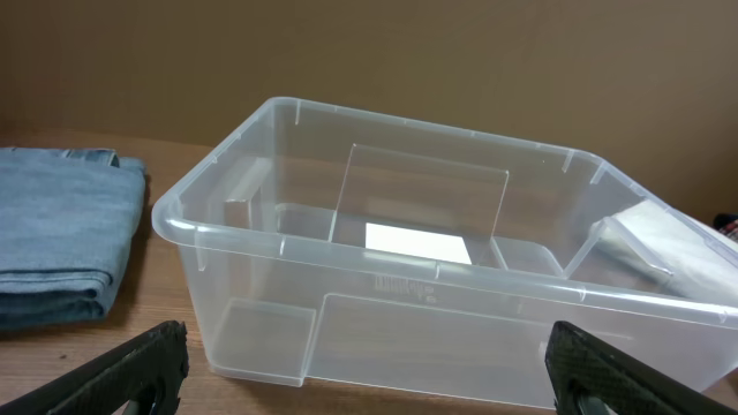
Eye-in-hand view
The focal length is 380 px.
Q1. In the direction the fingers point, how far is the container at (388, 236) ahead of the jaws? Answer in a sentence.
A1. Moving straight along its axis, the tool tip reaches the level of the container at (388, 236) after 31cm.

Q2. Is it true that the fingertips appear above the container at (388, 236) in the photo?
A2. No.

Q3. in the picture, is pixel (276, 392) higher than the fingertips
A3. No.

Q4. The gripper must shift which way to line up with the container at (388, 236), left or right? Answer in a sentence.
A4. The container at (388, 236) is positioned to the gripper's right.

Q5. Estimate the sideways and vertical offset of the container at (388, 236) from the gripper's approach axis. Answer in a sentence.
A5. The in-plane displacement from the gripper axis to the container at (388, 236) amounts to 2cm right and 15cm down.

